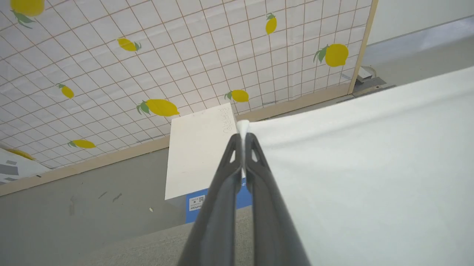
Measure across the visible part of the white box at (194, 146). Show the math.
Real size: about 32.5 cm
Edge pixels: (169, 199), (213, 107)
Apparent size = sqrt((213 - 169)^2 + (199 - 107)^2) = 102 px
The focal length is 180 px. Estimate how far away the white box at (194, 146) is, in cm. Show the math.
Distance = focal length * real size / apparent size = 180 * 32.5 / 102 = 57.4 cm
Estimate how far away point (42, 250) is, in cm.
61.5
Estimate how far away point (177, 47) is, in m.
0.478
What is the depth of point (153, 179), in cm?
69.9
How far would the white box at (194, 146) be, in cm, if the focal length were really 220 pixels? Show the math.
Distance = focal length * real size / apparent size = 220 * 32.5 / 102 = 70.1 cm
